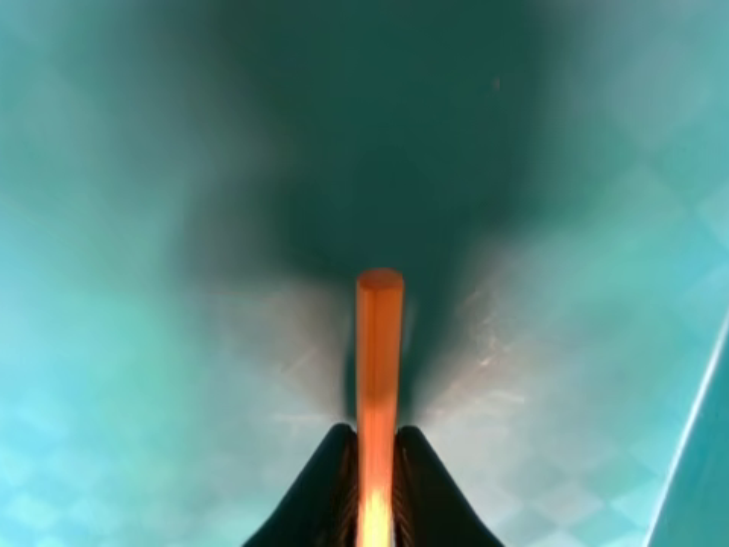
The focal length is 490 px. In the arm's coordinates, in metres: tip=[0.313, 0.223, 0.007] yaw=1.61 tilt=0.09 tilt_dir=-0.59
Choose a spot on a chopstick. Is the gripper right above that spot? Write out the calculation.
Chopstick: at (378, 350)
Spot straight below the gripper: (372, 452)
Error right in the image ≈ 0.001 m
Error up in the image ≈ 0.024 m
Image right, in the arm's axes = (cos(yaw), sin(yaw)) = (cos(1.61), sin(1.61)) = (-0.039, 0.999)
Image up, in the arm's axes = (-sin(yaw), cos(yaw)) = (-0.999, -0.039)
Move = error right × image right + error up × image up = 0.001 × (-0.039, 0.999) + 0.024 × (-0.999, -0.039) = (-0.024, 0.000) m
New position = tip + move = (0.313, 0.223) + (-0.024, 0.000) = (0.289, 0.223) m
Distance to move = √((-0.024)² + 0.000²) = 0.024 m
Lined up (within 0.02 m)? 0.024 ≥ 0.02, so no
